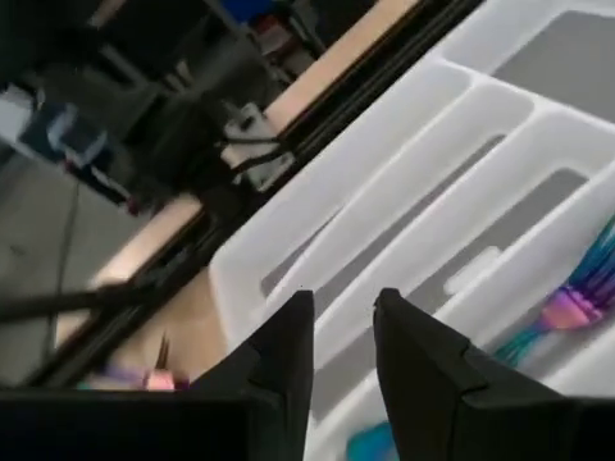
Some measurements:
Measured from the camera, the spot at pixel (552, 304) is 8.9 in away.
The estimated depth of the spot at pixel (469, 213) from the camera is 10.7 in.
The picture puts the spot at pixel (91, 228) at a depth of 128.4 in.
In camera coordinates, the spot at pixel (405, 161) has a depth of 12.2 in.
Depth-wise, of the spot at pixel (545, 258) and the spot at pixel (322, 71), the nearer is the spot at pixel (545, 258).
